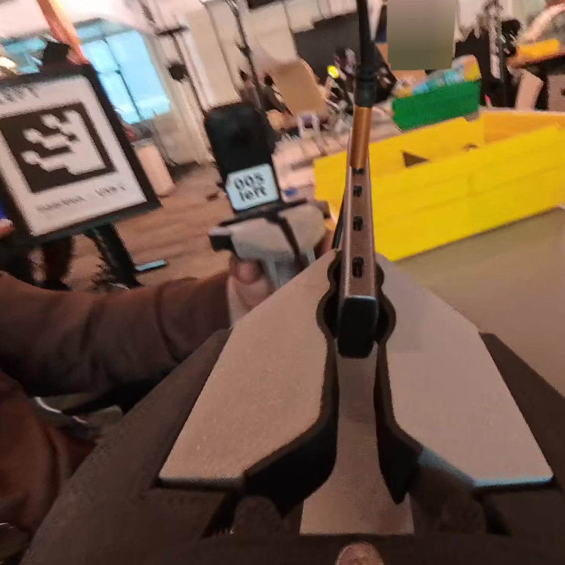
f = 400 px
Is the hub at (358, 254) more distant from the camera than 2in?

Yes

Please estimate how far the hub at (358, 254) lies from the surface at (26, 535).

Around 307mm

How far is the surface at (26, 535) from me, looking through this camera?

Around 288mm

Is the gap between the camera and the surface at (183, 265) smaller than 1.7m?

No

